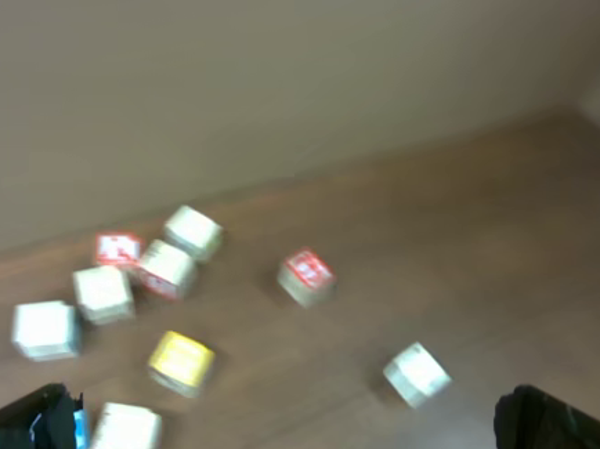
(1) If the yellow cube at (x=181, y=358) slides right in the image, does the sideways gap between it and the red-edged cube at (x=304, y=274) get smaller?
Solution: yes
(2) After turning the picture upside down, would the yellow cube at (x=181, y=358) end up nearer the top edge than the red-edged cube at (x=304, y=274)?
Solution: yes
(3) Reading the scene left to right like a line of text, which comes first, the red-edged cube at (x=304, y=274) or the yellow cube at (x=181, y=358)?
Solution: the yellow cube
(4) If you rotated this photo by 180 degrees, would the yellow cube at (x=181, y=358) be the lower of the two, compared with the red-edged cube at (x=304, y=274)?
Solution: no
